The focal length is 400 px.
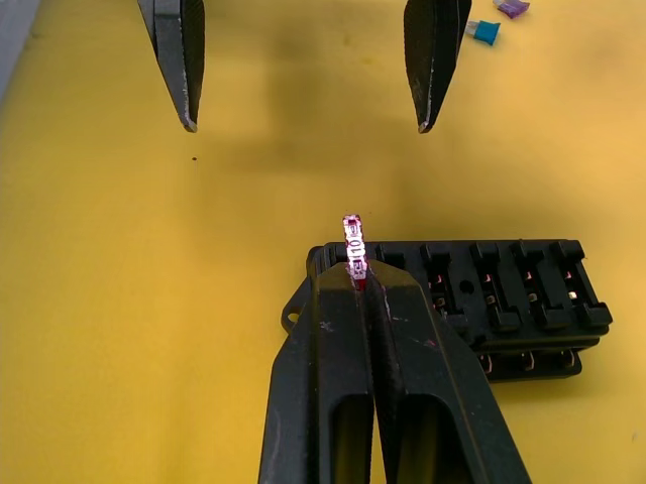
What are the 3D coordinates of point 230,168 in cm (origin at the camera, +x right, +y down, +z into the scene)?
(-3.7, -2.9, 16.5)

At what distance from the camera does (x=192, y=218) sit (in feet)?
0.50

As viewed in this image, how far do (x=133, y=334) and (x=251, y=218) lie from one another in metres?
0.06

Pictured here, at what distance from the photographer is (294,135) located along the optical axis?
17.8 cm

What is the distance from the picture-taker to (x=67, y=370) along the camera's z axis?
0.12 metres

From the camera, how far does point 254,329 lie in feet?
0.44

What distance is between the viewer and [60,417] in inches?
4.49

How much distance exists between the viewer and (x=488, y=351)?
0.407ft

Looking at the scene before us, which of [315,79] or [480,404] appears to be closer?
[480,404]

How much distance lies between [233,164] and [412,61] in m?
0.08

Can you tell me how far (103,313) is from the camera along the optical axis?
130 millimetres

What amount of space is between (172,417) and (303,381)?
3.01 inches

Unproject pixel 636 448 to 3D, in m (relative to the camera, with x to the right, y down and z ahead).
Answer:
(0.107, 0.071, 0.131)

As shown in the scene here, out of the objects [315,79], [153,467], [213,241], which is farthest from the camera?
[315,79]

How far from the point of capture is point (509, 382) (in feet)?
0.45

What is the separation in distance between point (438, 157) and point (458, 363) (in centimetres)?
13.9

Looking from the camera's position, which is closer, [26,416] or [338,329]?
[338,329]

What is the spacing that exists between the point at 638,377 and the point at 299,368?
0.491 feet

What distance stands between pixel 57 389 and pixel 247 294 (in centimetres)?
6.3

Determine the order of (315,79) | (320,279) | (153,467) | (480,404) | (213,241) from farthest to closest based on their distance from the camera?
(315,79) > (213,241) > (153,467) > (320,279) > (480,404)

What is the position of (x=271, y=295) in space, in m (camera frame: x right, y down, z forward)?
(-0.017, 0.020, 0.140)

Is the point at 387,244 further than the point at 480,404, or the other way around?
the point at 387,244

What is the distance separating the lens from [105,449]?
11.2 centimetres
